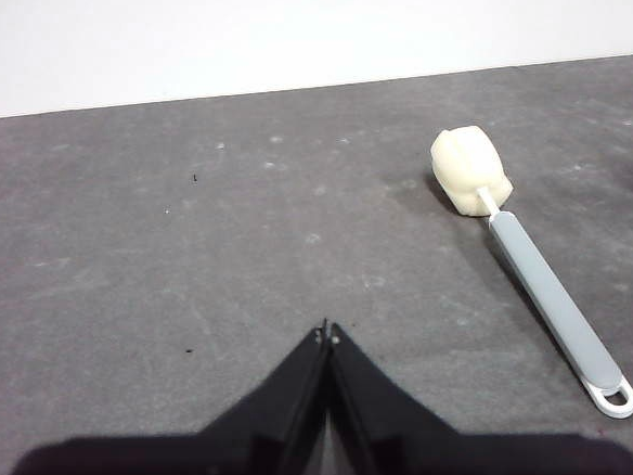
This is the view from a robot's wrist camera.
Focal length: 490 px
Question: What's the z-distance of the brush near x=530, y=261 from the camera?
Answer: 320 mm or so.

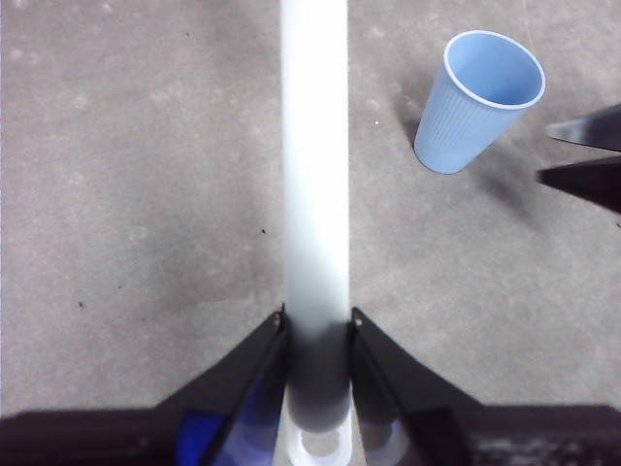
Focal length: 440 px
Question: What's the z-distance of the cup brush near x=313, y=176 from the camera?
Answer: 114 mm or so.

